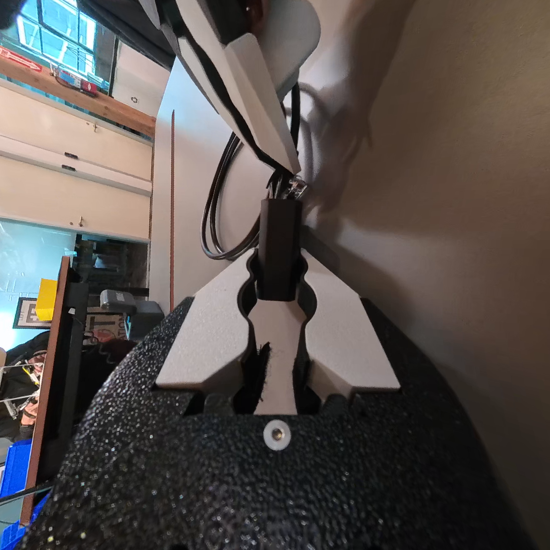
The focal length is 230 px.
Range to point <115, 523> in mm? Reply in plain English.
It's 39 mm away.
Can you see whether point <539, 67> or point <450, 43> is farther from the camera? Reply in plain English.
Point <450, 43> is further away.
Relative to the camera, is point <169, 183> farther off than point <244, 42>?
yes
